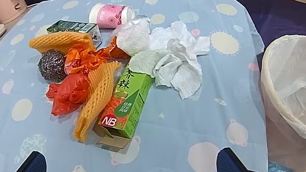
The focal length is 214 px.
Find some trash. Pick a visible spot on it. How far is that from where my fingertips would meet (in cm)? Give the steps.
Where the fingertips would meet: at (129, 144), depth ≈ 13.1 cm
Trash: at (108, 65), depth ≈ 32.6 cm
Ahead = object depth - fingertip depth = 32.6 - 13.1 = 19.5 cm
Right of the fingertips ≈ -3.2 cm
Down from the fingertips ≈ -7.1 cm
Straight-line distance = √(ahead² + right² + down²) = √(19.5² + (-3.2)² + (-7.1)²) = 21.0 cm
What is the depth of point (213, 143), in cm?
26.9
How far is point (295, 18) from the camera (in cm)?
54.6
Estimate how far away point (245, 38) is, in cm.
39.0
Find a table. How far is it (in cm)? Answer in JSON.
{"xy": [216, 107], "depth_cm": 30.4}
